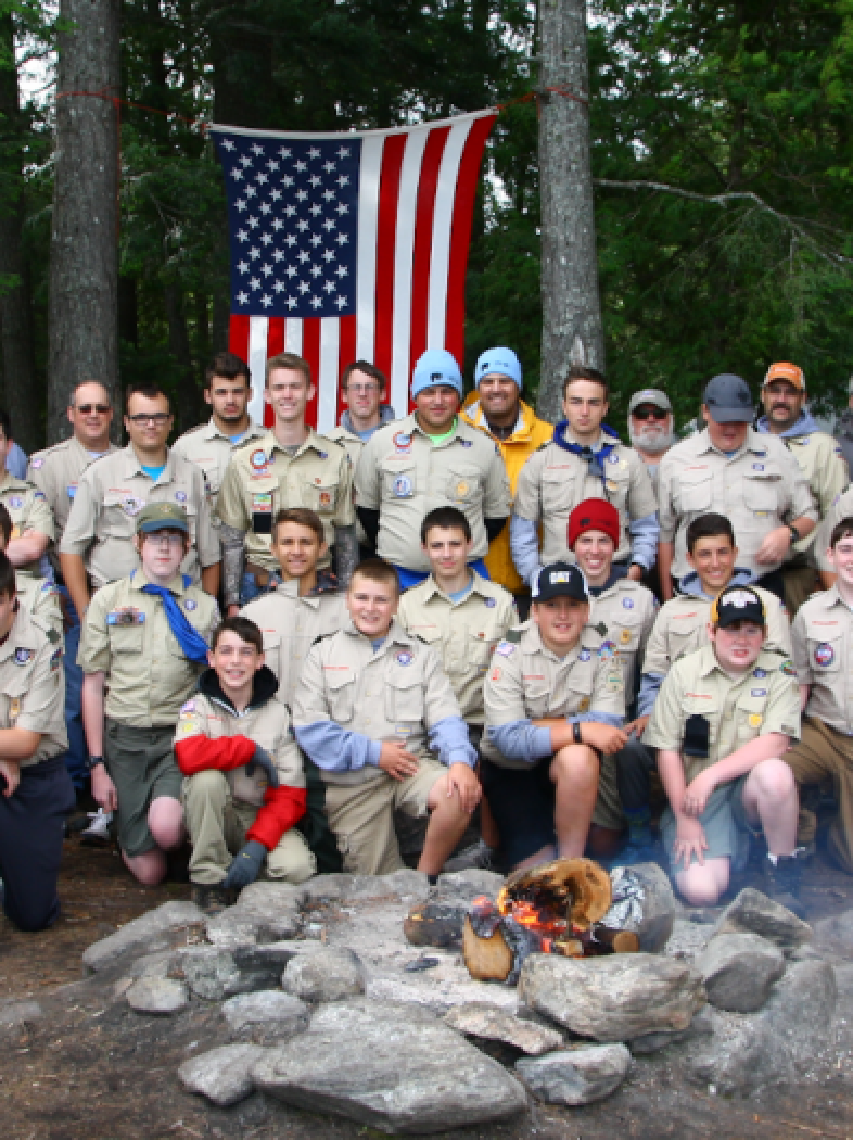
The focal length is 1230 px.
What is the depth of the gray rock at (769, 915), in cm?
406.6
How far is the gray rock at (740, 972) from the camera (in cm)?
363.7
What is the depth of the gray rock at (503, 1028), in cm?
335.7
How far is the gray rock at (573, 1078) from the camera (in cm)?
324.8
